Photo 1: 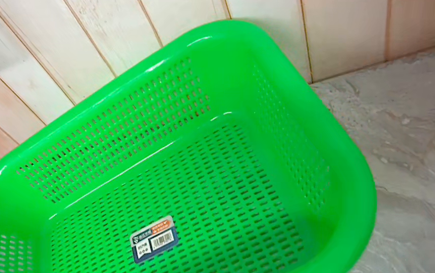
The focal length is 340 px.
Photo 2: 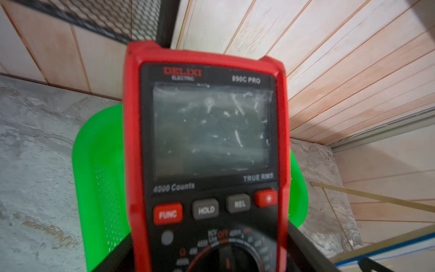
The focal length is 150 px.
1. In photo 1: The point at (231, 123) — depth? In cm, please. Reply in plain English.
Maybe 41.5 cm.
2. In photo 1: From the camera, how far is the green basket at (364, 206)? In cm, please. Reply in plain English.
The depth is 22.7 cm.
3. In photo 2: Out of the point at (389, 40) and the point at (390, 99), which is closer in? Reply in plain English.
Closer: the point at (389, 40)
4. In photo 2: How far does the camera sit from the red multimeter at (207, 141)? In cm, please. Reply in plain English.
That's 6.4 cm.
